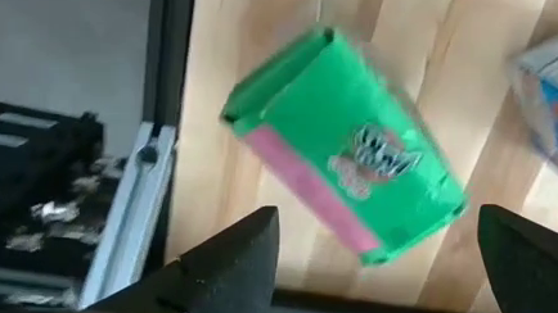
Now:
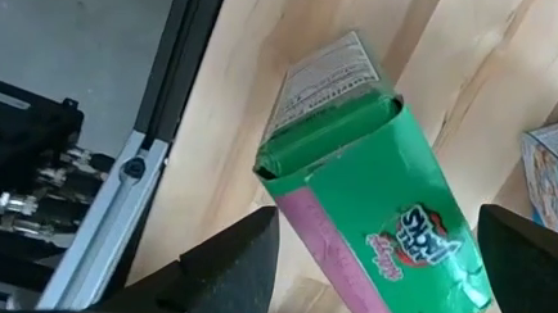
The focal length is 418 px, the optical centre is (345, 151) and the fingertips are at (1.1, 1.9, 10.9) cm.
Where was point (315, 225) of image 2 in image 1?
[282, 157]
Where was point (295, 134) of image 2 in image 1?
[249, 81]
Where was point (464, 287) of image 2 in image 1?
[432, 195]
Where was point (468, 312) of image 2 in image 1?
[442, 218]
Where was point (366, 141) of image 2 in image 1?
[306, 73]
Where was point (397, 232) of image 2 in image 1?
[356, 151]
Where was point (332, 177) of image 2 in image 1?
[284, 110]
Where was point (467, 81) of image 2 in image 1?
[442, 17]
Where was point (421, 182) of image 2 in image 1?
[366, 100]
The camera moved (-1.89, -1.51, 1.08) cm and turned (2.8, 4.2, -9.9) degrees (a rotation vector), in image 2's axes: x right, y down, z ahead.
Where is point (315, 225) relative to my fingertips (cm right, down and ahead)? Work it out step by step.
Same point in image 1: (282, 157)
Lens distortion: small
With the camera's turn undone = (282, 157) rotated by (-2.8, -4.2, 9.9) degrees = (248, 164)
Disparity in x = 248 - 315 = -67 px
Pixels from centre = 248 - 345 = -97 px
Depth = (focal length × move right - pixels from centre × move ahead) / disparity = (418 × (-1.89) - (-97) × 1.08) / (-67) = (-790.02 - (-104.76)) / (-67) = -685.26 / (-67) = 10.2 cm
Right of the camera = (x - centre x) × depth / focal length = (315 - 345) × 10.2 / 418 = -0.7 cm
Down from the camera = (y - centre y) × depth / focal length = (225 - 151) × 10.2 / 418 = 1.8 cm
Offset = (right, down, depth) - fingertips = (-0.7, 1.8, 10.2) - (1.1, 1.9, 10.9) = (-1.8, -0.1, -0.7) cm
Would closing now pinch that exact spot? yes
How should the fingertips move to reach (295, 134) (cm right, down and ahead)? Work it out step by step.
Same point in image 1: (249, 81)
Lens distortion: small
With the camera's turn undone = (249, 81) rotated by (-2.8, -4.2, 9.9) degrees = (229, 82)
Disparity in x = 229 - 295 = -66 px
Pixels from centre = 229 - 345 = -116 px
Depth = (focal length × move right - pixels from centre × move ahead) / disparity = (418 × (-1.89) - (-116) × 1.08) / (-66) = (-790.02 - (-125.28)) / (-66) = -664.74 / (-66) = 10.1 cm
Right of the camera = (x - centre x) × depth / focal length = (295 - 345) × 10.1 / 418 = -1.2 cm
Down from the camera = (y - centre y) × depth / focal length = (134 - 151) × 10.1 / 418 = -0.4 cm
Offset = (right, down, depth) - fingertips = (-1.2, -0.4, 10.1) - (1.1, 1.9, 10.9) = (-2.3, -2.3, -0.8) cm
Would closing now pinch that exact spot? no
